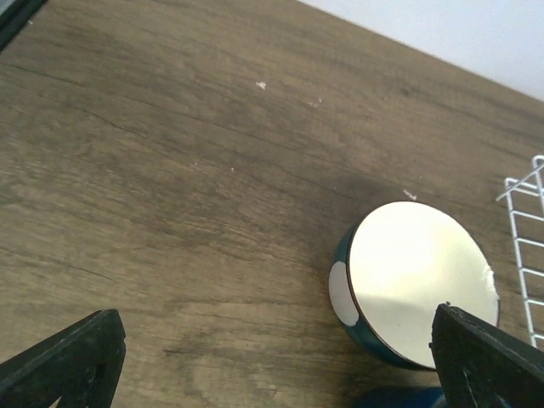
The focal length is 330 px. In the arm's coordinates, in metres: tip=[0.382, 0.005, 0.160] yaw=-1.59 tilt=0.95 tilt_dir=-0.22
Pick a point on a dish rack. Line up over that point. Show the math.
Dish rack: pixel (531, 190)
Where the gripper would land: (217, 359)
Error right in the image ≈ 0.346 m
Error up in the image ≈ 0.180 m
Image right, in the arm's axes = (cos(yaw), sin(yaw)) = (cos(-1.59), sin(-1.59)) = (-0.019, -1.000)
Image up, in the arm's axes = (-sin(yaw), cos(yaw)) = (1.000, -0.019)
Move = error right * image right + error up * image up = 0.346 * (-0.019, -1.000) + 0.180 * (1.000, -0.019) = (0.173, -0.349) m
New position = tip + move = (0.382, 0.005) + (0.173, -0.349) = (0.555, -0.344) m
Distance to move = sqrt(0.173^2 + (-0.349)^2) = 0.390 m
Already lined up (within 0.02 m)? 0.390 >= 0.02, so no
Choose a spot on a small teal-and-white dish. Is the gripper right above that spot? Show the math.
Small teal-and-white dish: pixel (409, 259)
Where the gripper would land: (217, 359)
Error right in the image ≈ 0.145 m
Error up in the image ≈ 0.073 m
Image right, in the arm's axes = (cos(yaw), sin(yaw)) = (cos(-1.59), sin(-1.59)) = (-0.019, -1.000)
Image up, in the arm's axes = (-sin(yaw), cos(yaw)) = (1.000, -0.019)
Move = error right * image right + error up * image up = 0.145 * (-0.019, -1.000) + 0.073 * (1.000, -0.019) = (0.070, -0.146) m
New position = tip + move = (0.382, 0.005) + (0.070, -0.146) = (0.452, -0.141) m
Distance to move = sqrt(0.070^2 + (-0.146)^2) = 0.162 m
Lined up (within 0.02 m)? 0.162 >= 0.02, so no
